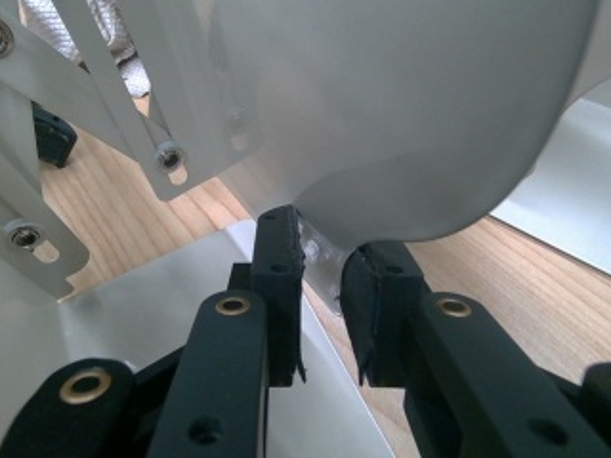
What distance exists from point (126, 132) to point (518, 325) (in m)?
0.136

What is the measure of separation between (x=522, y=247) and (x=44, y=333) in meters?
0.177

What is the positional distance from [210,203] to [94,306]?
0.201ft

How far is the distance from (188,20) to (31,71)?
3.7 centimetres

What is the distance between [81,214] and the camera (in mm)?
178

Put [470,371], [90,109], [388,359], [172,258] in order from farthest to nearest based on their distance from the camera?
[172,258] → [90,109] → [388,359] → [470,371]

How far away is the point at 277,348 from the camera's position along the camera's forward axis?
7.6 centimetres

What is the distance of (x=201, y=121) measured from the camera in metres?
0.117

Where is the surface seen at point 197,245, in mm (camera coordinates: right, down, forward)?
(-44, 7, 166)

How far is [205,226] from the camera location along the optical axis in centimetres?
17.1

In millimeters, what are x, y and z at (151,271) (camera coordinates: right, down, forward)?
(-60, 17, 160)

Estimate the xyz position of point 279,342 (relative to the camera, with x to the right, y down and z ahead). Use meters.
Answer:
(-0.005, 0.021, 0.076)

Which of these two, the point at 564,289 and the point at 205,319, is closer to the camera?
the point at 205,319

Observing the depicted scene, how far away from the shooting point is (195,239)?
6.58 inches

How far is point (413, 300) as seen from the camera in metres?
0.074

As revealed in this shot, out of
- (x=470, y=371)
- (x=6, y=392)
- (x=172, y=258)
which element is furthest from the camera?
(x=172, y=258)

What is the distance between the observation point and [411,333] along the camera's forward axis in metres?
0.074

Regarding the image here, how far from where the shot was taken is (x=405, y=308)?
7.5cm

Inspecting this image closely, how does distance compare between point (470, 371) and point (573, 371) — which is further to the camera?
point (573, 371)

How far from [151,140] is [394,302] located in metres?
0.080

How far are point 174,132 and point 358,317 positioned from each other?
7.2 cm

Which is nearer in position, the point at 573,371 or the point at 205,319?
the point at 205,319

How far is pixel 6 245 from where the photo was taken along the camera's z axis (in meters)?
0.110
